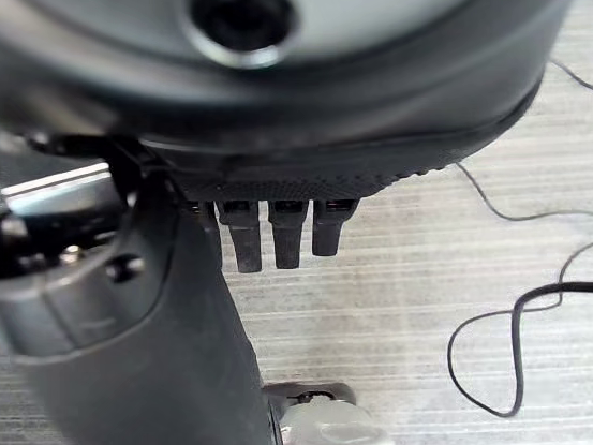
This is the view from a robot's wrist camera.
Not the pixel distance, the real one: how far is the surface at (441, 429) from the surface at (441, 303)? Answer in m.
Approximately 0.234 meters
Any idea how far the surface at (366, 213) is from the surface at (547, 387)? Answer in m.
Approximately 0.458 meters
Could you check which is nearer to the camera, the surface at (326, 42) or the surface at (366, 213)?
The surface at (326, 42)
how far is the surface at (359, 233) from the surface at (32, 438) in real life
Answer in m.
Approximately 0.772 meters
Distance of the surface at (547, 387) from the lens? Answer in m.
Approximately 0.604 meters
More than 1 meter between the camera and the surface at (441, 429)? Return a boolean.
False
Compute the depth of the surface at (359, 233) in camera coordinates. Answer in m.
Approximately 0.697 meters
